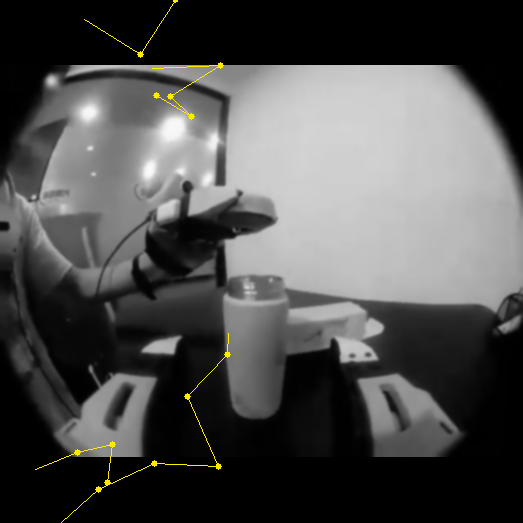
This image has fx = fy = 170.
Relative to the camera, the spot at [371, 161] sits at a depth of 18.1 inches.
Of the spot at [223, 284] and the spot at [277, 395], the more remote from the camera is the spot at [223, 284].
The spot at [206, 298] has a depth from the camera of 26.1 inches.
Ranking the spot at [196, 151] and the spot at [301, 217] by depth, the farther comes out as the spot at [196, 151].
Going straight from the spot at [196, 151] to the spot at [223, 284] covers 35.2 inches.
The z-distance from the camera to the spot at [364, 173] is 19.4 inches.
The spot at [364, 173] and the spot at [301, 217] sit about 12.7 inches from each other.
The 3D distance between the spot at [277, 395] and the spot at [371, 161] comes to 28.3 inches.
